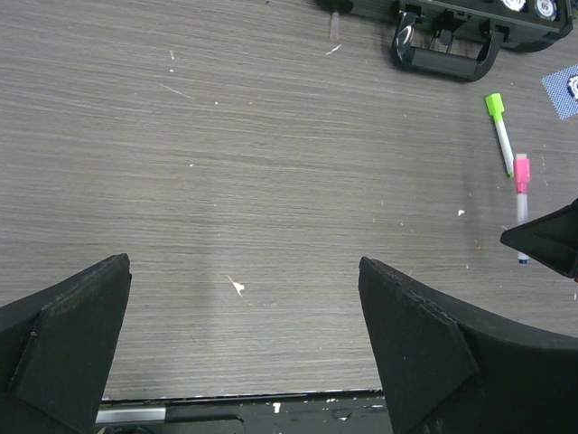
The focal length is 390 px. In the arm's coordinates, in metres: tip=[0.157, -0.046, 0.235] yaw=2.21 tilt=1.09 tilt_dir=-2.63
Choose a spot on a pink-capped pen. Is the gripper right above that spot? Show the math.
Pink-capped pen: pixel (522, 176)
Where the gripper would land: (186, 286)
Offset right in the image ≈ 0.380 m
Offset up in the image ≈ 0.129 m
Image right, in the arm's axes = (cos(yaw), sin(yaw)) = (cos(2.21), sin(2.21)) = (-0.597, 0.803)
Image up, in the arm's axes = (-sin(yaw), cos(yaw)) = (-0.803, -0.597)
Move = offset right * image right + offset up * image up = 0.380 * (-0.597, 0.803) + 0.129 * (-0.803, -0.597) = (-0.330, 0.228) m
Target = tip + move = (0.157, -0.046) + (-0.330, 0.228) = (-0.173, 0.182) m
Distance to move = sqrt((-0.330)^2 + 0.228^2) = 0.401 m
Lined up (within 0.02 m)? 0.401 >= 0.02, so no
